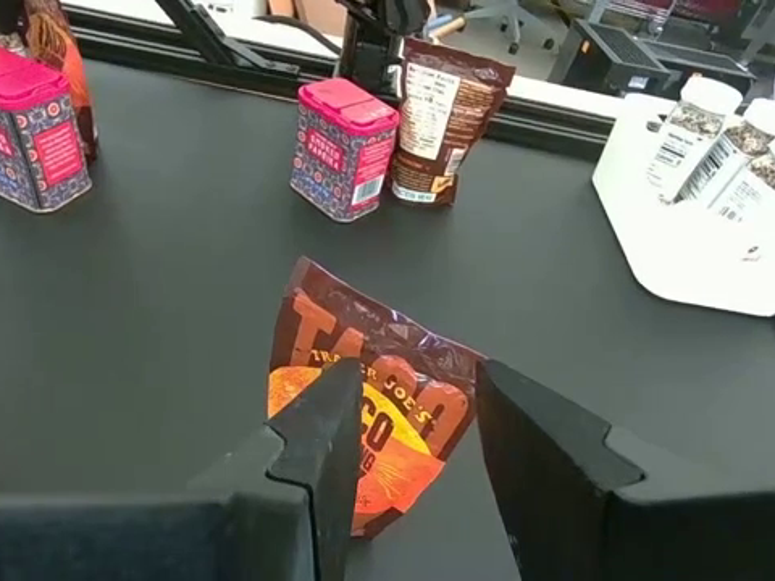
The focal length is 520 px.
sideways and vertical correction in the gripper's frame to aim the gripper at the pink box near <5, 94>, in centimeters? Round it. 22 cm to the left / 6 cm up
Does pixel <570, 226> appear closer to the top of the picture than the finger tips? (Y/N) Y
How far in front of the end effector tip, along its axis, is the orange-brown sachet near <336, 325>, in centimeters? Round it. 7 cm
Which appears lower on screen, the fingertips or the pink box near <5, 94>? the fingertips
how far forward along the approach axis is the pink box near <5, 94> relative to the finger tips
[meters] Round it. 0.22 m
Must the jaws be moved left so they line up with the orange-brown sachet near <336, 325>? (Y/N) Y
